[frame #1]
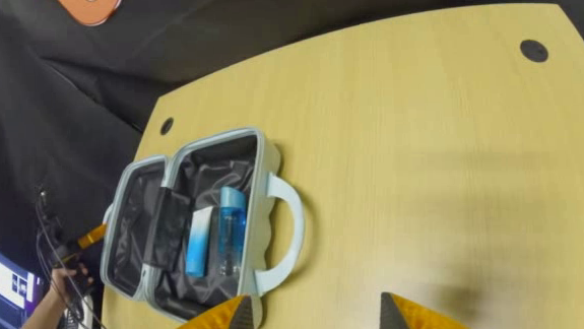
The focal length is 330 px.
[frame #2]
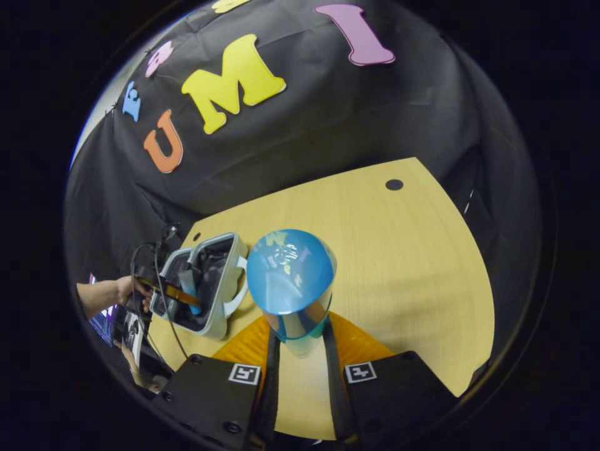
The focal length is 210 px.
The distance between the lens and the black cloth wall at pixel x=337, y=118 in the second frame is 562 mm.
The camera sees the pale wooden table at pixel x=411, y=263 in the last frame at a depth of 355 mm.
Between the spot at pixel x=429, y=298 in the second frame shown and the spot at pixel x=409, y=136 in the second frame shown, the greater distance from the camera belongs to the spot at pixel x=409, y=136 in the second frame shown.
